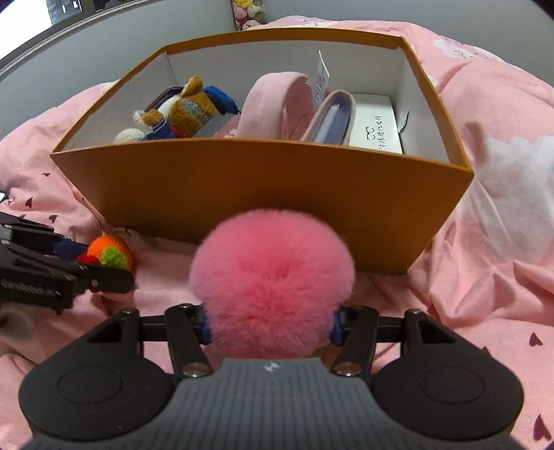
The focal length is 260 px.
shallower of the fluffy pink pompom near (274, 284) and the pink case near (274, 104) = The fluffy pink pompom
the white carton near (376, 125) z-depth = 0.239 meters
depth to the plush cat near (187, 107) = 0.192 meters
